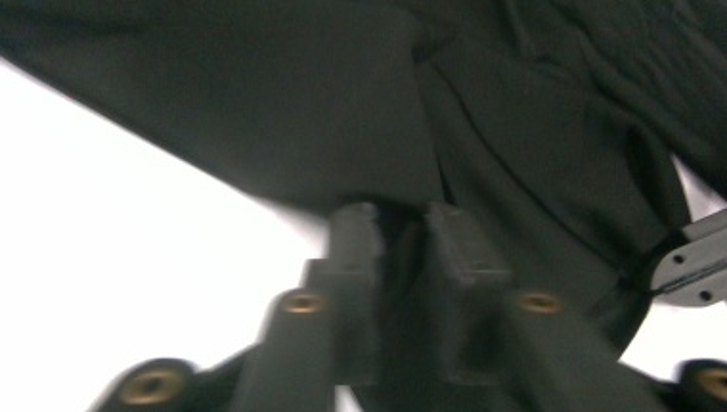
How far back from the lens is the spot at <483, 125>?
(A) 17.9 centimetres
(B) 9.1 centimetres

A

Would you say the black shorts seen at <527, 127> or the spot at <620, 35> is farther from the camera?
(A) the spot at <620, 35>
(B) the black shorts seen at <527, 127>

A

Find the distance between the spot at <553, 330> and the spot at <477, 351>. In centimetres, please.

1.4 centimetres

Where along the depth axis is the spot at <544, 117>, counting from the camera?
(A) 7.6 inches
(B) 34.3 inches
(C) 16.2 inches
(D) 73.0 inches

A

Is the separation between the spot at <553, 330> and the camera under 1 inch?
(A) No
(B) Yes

A

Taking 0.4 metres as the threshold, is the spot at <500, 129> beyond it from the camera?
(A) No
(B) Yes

A

